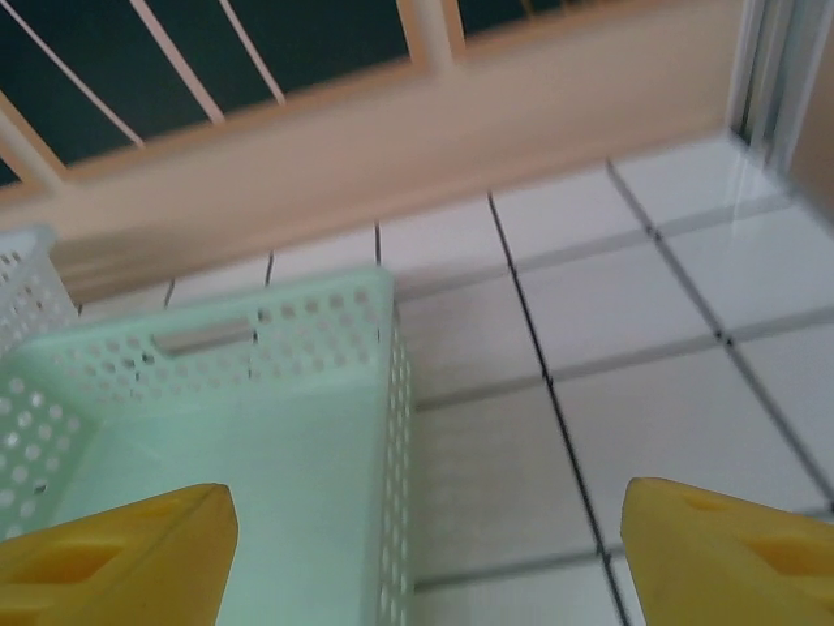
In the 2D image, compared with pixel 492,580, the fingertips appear higher.
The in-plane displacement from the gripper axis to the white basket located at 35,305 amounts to 0.25 m to the left and 0.07 m down.
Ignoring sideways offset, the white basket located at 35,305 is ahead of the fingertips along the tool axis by 0.24 m.
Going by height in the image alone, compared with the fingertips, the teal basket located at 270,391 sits higher.
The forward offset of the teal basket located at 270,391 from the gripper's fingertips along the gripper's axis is 0.22 m.
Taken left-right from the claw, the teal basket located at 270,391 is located 0.10 m to the left.
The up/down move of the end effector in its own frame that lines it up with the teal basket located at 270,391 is 0.12 m down.
